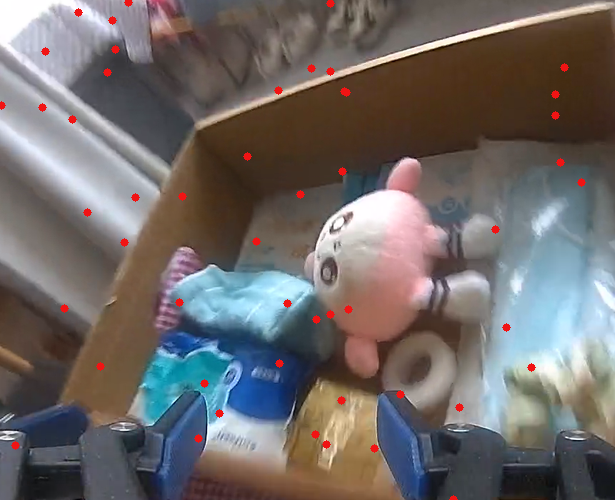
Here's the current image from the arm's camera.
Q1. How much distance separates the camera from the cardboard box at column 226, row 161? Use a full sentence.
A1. The camera sees the cardboard box at column 226, row 161 at a depth of 49.7 cm.

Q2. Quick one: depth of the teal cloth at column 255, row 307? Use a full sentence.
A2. From the lens, the teal cloth at column 255, row 307 is about 36.9 cm away.

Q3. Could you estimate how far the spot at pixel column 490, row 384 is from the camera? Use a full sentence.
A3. The estimated depth of the spot at pixel column 490, row 384 from the camera is 27.9 cm.

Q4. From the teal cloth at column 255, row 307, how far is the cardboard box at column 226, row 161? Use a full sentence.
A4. distance from the teal cloth at column 255, row 307 to the cardboard box at column 226, row 161 is roughly 18.2 cm

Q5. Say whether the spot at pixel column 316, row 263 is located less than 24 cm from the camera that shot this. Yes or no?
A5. no

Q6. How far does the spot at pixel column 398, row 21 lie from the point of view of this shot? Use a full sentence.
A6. The camera is separated from the spot at pixel column 398, row 21 by 159.0 cm.

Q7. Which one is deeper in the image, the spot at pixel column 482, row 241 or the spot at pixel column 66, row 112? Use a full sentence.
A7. Between the spot at pixel column 66, row 112 and the spot at pixel column 482, row 241, the one lying at greater depth is the spot at pixel column 66, row 112.

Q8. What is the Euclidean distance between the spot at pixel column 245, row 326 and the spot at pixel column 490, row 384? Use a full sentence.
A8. Between the spot at pixel column 245, row 326 and the spot at pixel column 490, row 384, the distance is 17.3 cm.

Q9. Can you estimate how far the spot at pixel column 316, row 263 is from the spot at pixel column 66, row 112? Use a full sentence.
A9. The spot at pixel column 66, row 112 and the spot at pixel column 316, row 263 sit about 109.5 cm from each other.

